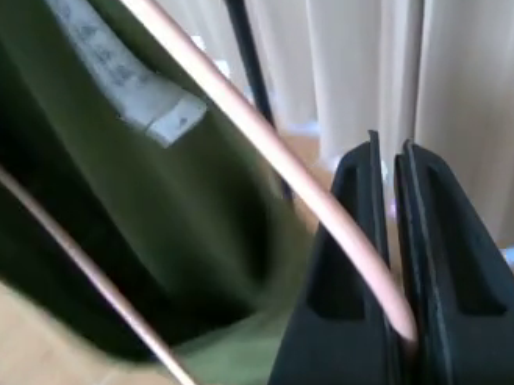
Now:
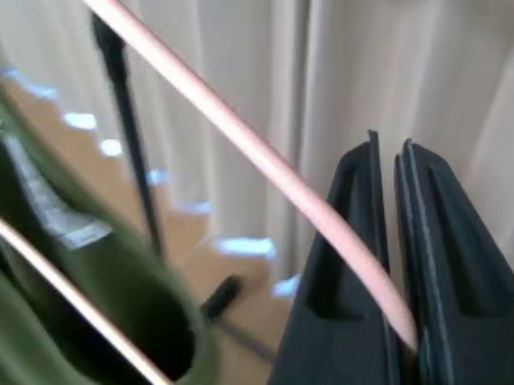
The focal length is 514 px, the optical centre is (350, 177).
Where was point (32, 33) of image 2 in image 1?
out of view
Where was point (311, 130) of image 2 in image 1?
[432, 42]
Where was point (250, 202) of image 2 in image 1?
[362, 122]
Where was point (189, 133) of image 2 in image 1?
[296, 53]
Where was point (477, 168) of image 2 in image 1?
out of view
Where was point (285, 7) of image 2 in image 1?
out of view
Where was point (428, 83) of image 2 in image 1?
out of view
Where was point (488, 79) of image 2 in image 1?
out of view
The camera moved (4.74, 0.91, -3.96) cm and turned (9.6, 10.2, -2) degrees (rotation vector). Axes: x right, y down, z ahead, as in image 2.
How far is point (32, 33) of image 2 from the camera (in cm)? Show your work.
In image 1: out of view, so can't triangulate
Depth ~ 105.5 cm
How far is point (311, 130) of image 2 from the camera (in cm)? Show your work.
In image 1: (432, 42)
Lens distortion: small
Without the rotation = (432, 42) rotated by (-9.6, -10.2, 2) degrees = (342, 134)
Disparity in x = 342 - 311 = 31 px
Pixels from centre = 342 - 350 = -8 px
Depth = (focal length * move right - pixels from centre * move ahead) / disparity = (514 * 4.74 - (-8) * (-3.96)) / 31 = (2436.36 - 31.68) / 31 = 2404.68 / 31 = 77.6 cm
